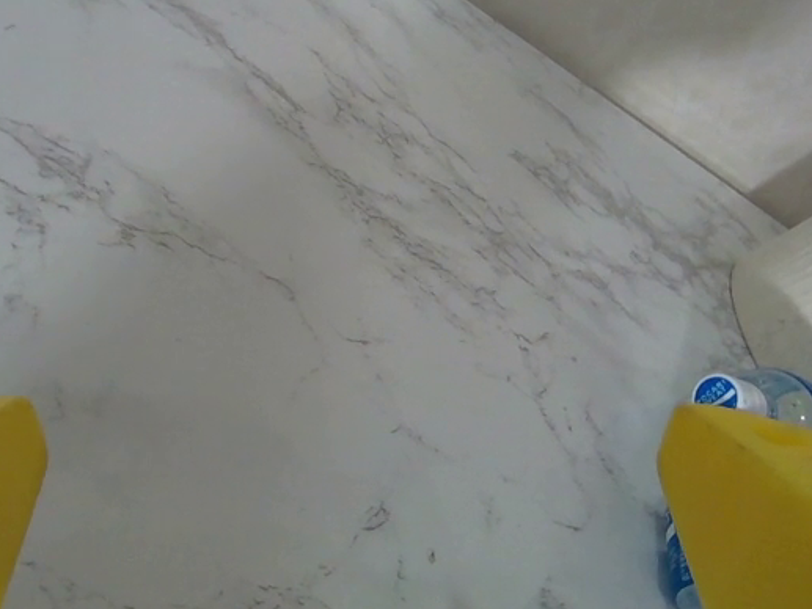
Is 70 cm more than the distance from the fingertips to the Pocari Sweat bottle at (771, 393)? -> yep
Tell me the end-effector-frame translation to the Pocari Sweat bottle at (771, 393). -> 23.4 cm right, then 16.8 cm down, then 19.0 cm forward
